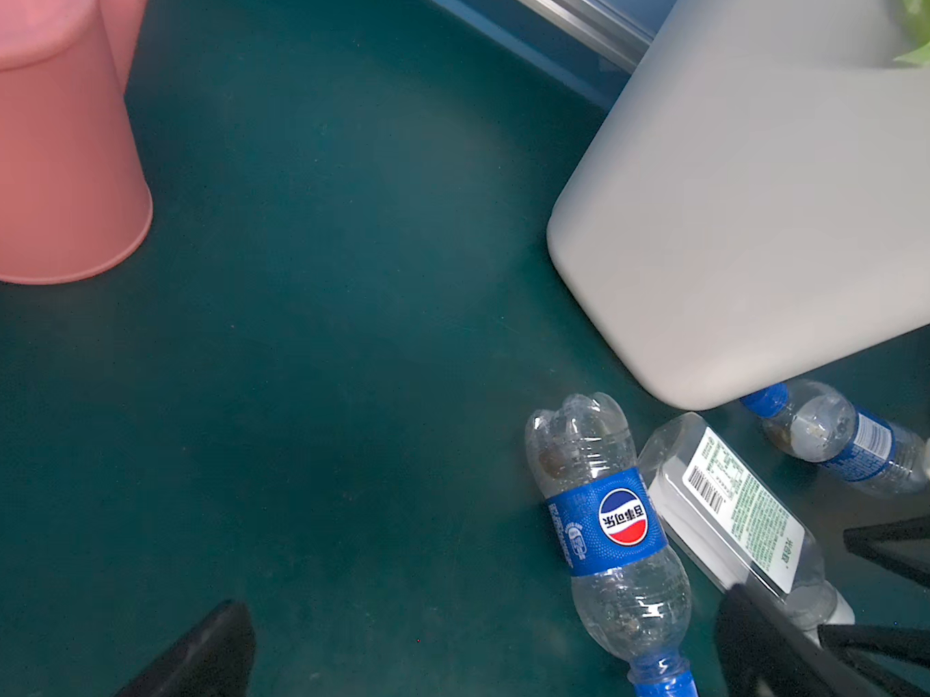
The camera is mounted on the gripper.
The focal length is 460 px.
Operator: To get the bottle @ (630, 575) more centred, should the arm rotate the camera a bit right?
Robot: yes
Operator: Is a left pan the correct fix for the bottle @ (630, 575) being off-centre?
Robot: no
